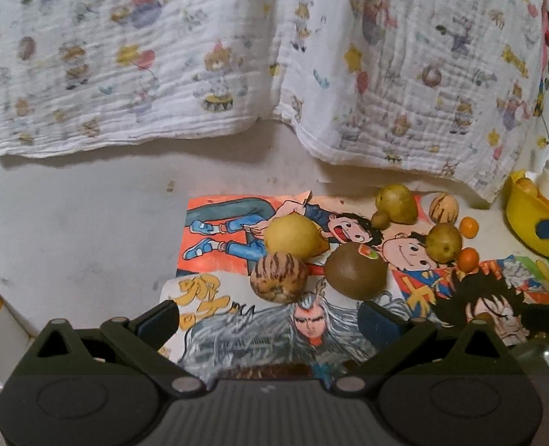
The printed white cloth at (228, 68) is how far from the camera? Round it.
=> Around 27 centimetres.
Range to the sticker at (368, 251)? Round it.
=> Maybe 26 centimetres.
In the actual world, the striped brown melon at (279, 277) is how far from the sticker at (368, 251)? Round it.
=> Roughly 9 centimetres in a straight line.
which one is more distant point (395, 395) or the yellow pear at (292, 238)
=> It would be the yellow pear at (292, 238).
